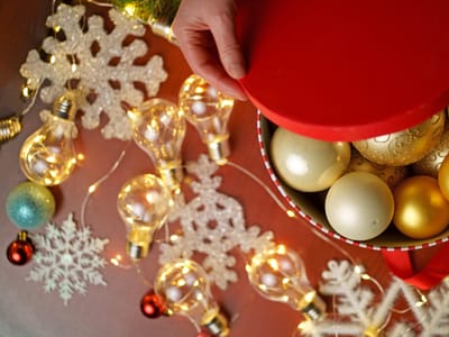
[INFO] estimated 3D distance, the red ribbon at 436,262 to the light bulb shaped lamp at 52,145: 44.7 centimeters
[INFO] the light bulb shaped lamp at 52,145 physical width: 5.7 centimeters
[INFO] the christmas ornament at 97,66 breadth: 14.2 centimeters
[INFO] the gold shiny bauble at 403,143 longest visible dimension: 8.1 centimeters
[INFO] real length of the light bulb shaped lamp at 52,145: 11.1 centimeters
